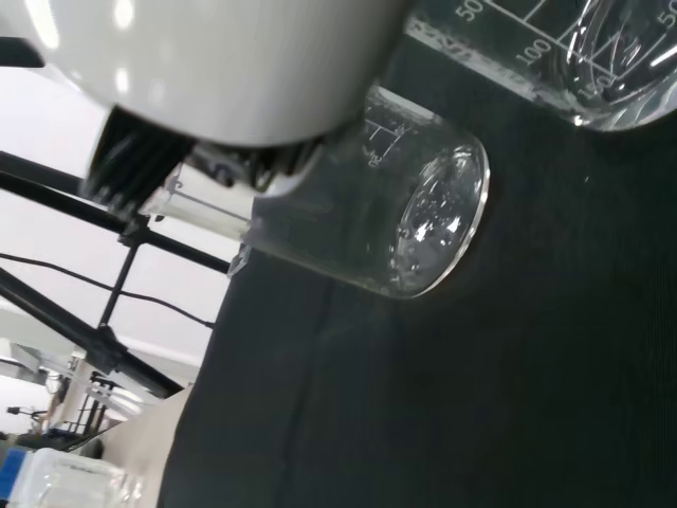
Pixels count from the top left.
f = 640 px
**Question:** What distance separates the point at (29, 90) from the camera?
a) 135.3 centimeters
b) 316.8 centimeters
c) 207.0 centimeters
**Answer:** c)

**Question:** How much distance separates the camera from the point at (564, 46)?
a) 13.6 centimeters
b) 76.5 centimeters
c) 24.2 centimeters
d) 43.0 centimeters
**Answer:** a)

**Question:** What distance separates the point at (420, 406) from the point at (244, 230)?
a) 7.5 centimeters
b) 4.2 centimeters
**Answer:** a)

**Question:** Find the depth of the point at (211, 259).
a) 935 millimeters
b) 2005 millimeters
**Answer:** a)

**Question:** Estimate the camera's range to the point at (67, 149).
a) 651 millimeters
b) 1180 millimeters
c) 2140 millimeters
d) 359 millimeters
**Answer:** c)

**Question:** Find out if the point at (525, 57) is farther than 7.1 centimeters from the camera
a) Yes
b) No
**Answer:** a)

